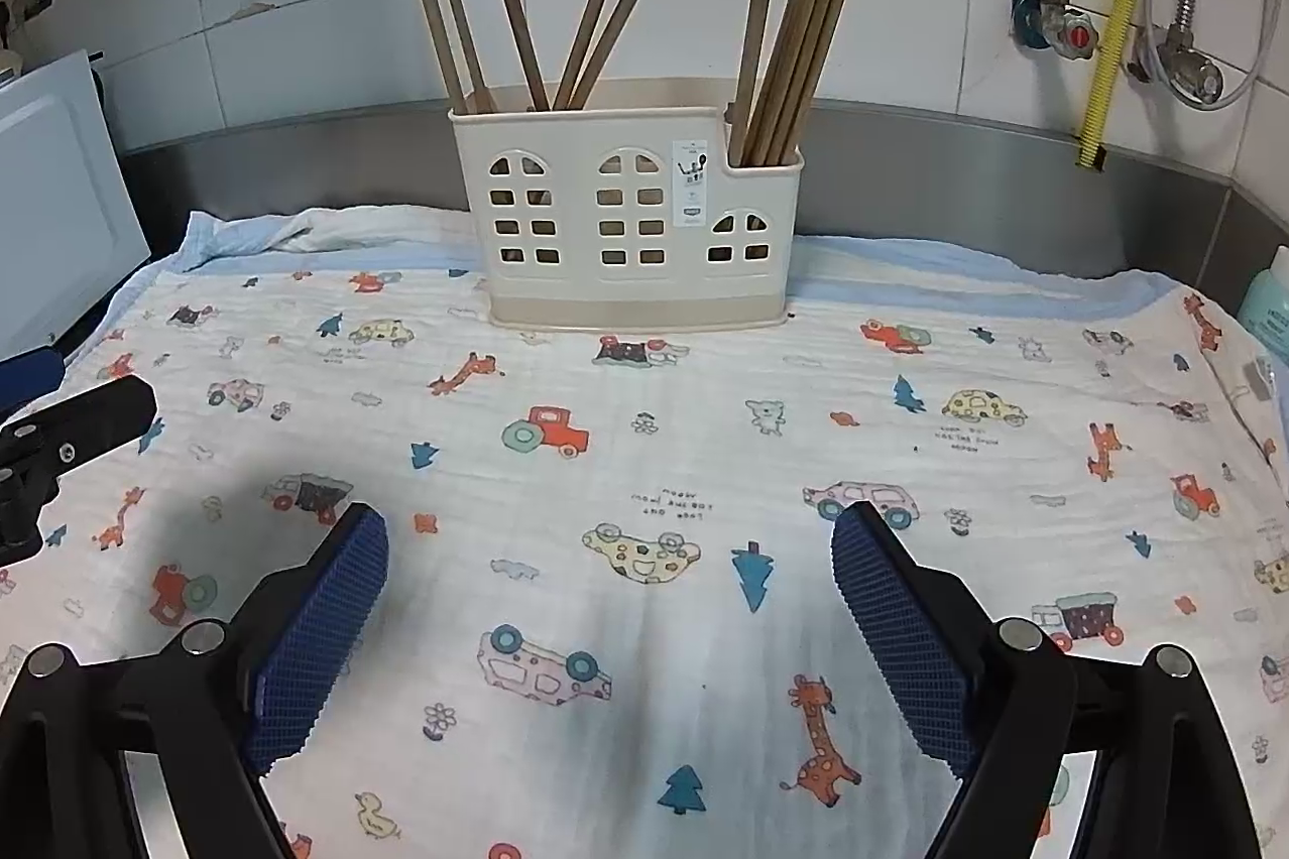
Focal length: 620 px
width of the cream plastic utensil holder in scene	18.7 cm
